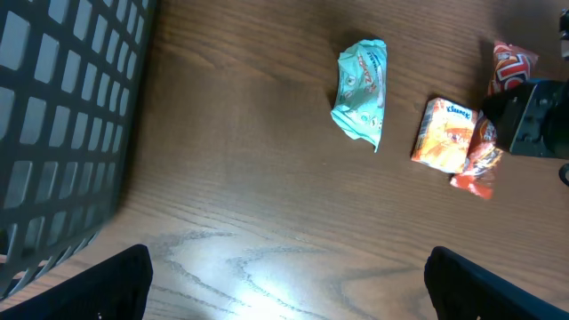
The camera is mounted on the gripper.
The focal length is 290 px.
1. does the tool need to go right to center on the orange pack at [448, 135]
Yes
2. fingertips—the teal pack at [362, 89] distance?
Approx. 0.251 metres
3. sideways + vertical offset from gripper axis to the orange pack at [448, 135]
Right 0.179 metres, then down 0.043 metres
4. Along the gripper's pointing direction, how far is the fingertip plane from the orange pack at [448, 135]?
Approx. 0.227 metres
